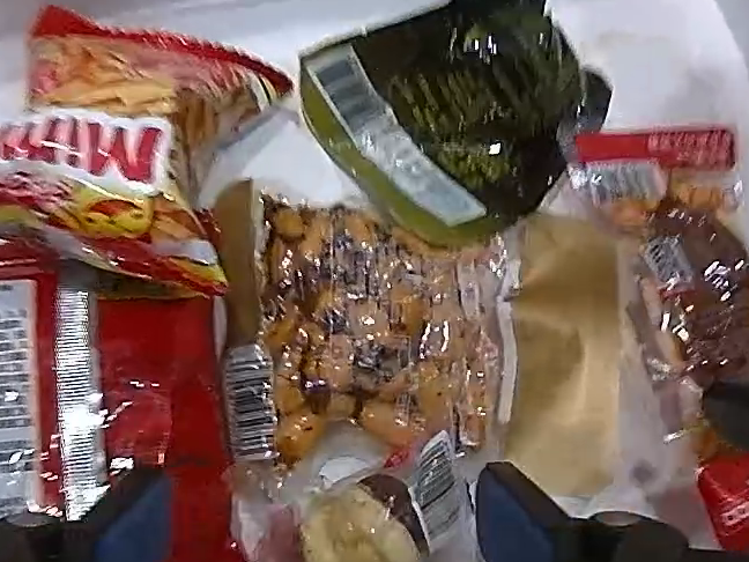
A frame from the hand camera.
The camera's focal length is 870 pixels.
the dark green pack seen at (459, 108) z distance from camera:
9.6 inches.
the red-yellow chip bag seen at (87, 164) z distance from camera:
7.4 inches.
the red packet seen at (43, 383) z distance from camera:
8.0 inches.
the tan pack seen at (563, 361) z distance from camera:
8.4 inches.
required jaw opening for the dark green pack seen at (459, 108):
3.1 inches.
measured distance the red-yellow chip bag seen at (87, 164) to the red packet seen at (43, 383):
2.2 inches.
